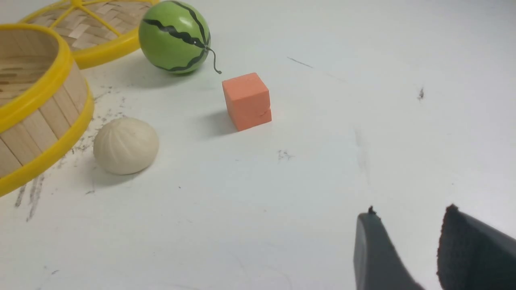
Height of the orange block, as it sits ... 1.4 inches
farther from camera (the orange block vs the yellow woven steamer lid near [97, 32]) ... the yellow woven steamer lid
